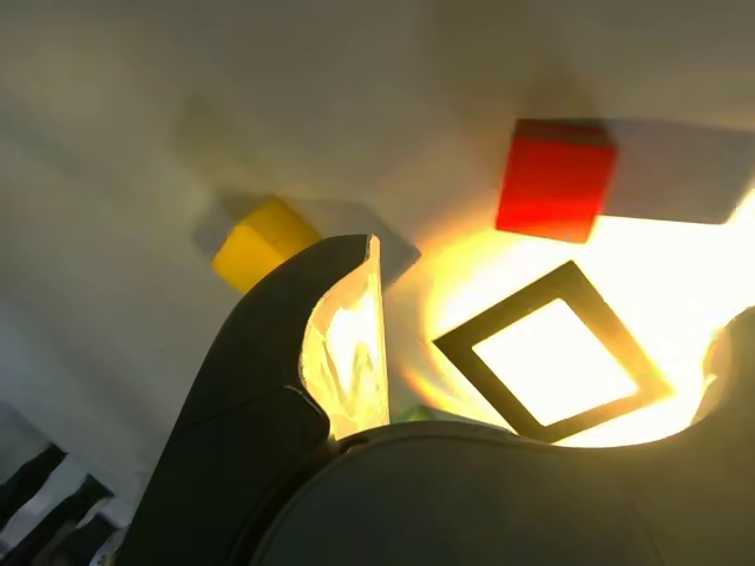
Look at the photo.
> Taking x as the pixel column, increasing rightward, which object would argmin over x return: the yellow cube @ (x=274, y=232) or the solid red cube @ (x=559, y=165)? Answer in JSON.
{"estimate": "the yellow cube"}
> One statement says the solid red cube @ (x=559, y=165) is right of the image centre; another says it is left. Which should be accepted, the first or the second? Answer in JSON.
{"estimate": "the first"}
